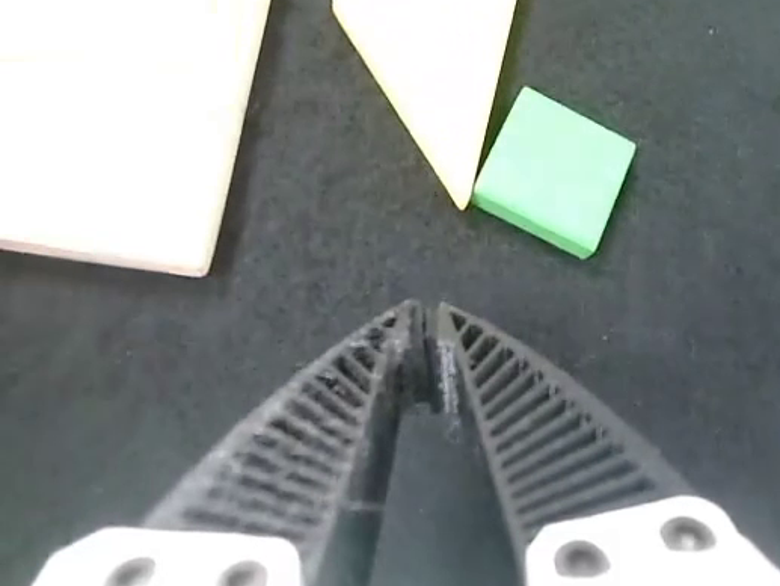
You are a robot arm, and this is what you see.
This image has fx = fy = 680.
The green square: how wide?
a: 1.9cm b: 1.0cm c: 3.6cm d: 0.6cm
c
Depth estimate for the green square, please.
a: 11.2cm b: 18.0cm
b
